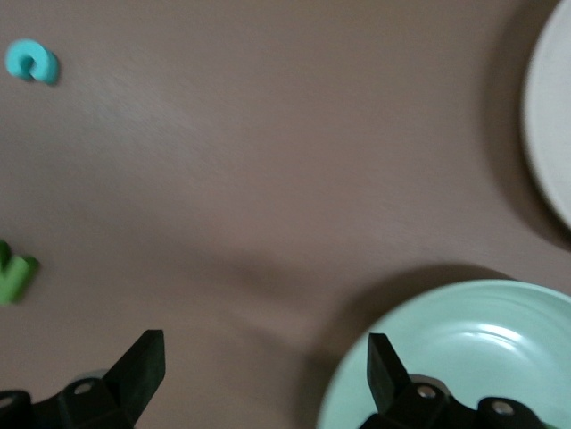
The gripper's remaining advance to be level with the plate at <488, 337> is 2 inches.
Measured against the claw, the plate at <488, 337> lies right.
